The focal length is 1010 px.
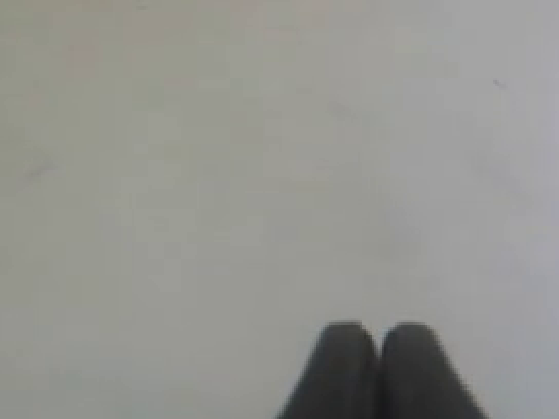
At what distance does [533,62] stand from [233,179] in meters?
0.155

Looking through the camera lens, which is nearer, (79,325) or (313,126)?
(79,325)

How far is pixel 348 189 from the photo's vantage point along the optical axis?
0.390 metres

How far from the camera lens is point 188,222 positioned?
381 mm

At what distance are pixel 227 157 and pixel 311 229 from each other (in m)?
0.057

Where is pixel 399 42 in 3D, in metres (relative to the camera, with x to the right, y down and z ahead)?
(0.057, -0.079, 0.473)

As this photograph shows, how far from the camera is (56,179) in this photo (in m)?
0.405

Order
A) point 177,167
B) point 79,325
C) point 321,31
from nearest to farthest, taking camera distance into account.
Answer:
point 79,325 → point 177,167 → point 321,31

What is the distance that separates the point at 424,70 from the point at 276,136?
82mm

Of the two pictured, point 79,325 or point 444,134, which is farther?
point 444,134

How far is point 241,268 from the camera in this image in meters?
0.361

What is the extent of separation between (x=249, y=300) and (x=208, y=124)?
10.7 cm

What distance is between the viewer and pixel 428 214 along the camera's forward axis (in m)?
0.377

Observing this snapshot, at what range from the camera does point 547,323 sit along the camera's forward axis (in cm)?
33.2

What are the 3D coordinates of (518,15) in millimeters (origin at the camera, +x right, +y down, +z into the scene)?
(118, -96, 488)

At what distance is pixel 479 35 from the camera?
474 mm

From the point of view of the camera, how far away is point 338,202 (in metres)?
0.385

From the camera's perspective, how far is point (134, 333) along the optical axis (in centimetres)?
34.0

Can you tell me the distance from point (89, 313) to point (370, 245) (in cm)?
10.0

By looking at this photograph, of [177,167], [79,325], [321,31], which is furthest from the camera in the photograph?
[321,31]

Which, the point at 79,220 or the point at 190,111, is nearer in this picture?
the point at 79,220

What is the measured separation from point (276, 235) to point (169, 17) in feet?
0.570

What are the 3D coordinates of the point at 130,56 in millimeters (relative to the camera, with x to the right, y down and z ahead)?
(-69, -71, 474)
